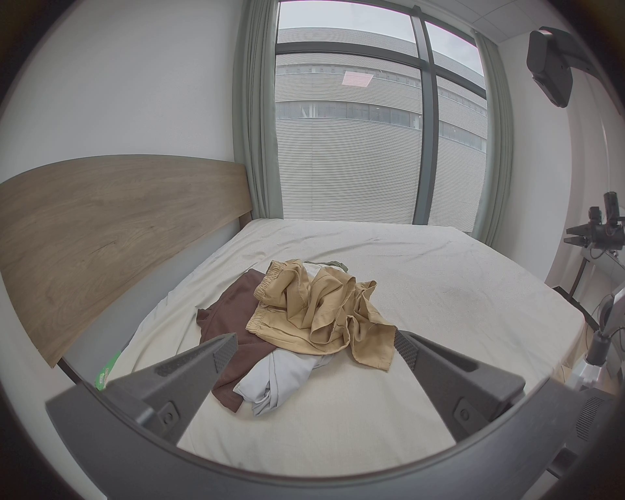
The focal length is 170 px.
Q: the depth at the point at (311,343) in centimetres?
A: Roughly 31.9 centimeters.
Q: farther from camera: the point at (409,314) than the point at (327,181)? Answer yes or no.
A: No
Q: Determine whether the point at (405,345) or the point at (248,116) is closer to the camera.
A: The point at (405,345) sits closer.
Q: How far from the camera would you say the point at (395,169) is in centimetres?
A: 137.6 centimeters, roughly.
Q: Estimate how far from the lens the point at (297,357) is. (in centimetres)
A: About 29.0 centimeters.
